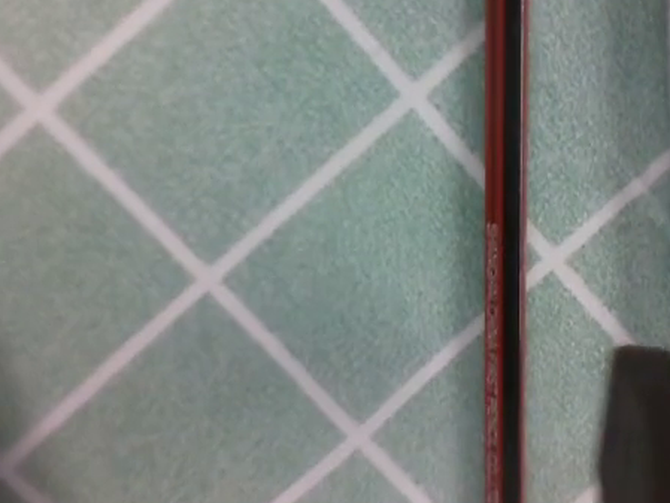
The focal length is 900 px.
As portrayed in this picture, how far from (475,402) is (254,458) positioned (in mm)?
41

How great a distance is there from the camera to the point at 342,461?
16.4 centimetres

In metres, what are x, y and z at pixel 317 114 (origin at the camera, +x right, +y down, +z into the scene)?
(-0.003, -0.023, 0.153)

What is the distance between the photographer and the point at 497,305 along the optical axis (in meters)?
0.16

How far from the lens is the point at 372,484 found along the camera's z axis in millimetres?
165

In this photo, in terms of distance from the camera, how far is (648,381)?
10.5cm

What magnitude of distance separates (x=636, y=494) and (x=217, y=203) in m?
0.09

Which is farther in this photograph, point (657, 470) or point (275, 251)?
point (275, 251)

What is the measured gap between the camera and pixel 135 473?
0.532 ft

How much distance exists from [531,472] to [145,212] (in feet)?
0.28

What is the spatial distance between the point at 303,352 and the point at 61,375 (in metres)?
0.04

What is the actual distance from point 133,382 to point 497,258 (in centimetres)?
6.7

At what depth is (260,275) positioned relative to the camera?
6.20 inches

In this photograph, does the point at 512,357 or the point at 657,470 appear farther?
the point at 512,357

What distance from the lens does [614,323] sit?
162mm

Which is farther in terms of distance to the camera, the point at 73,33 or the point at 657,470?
the point at 73,33

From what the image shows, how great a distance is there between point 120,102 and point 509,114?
0.213 feet

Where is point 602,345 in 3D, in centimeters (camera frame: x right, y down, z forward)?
(4.8, 1.7, 16.3)

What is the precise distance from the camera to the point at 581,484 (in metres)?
0.17

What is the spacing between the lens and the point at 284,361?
0.16 metres

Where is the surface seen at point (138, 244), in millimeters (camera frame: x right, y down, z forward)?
(-33, -1, 155)
